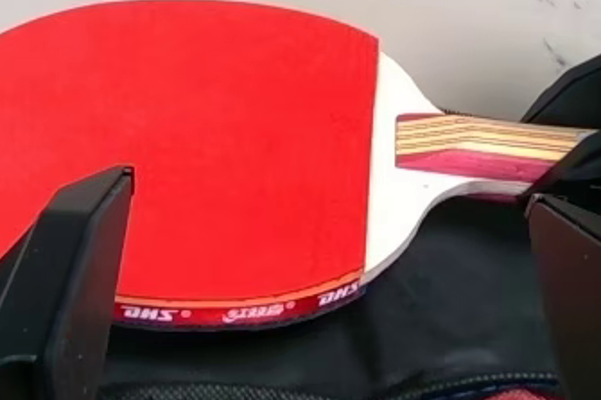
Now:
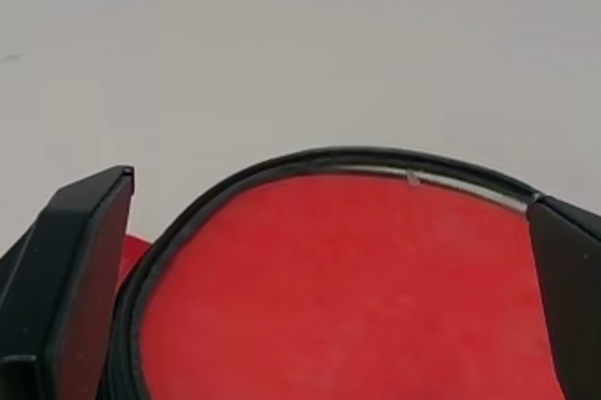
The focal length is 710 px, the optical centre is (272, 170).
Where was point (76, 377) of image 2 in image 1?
on the gripper
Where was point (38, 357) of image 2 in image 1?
on the gripper
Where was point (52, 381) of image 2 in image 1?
on the gripper
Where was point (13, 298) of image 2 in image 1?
on the gripper
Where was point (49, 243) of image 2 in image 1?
on the gripper
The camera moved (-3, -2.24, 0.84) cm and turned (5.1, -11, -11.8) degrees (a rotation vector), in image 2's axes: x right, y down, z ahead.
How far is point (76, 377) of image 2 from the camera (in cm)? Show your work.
Same point in image 1: it moves with the camera, so can't triangulate
Depth ~ 9.0 cm
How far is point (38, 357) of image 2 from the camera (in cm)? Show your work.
Same point in image 1: it moves with the camera, so can't triangulate
Depth ~ 7.7 cm
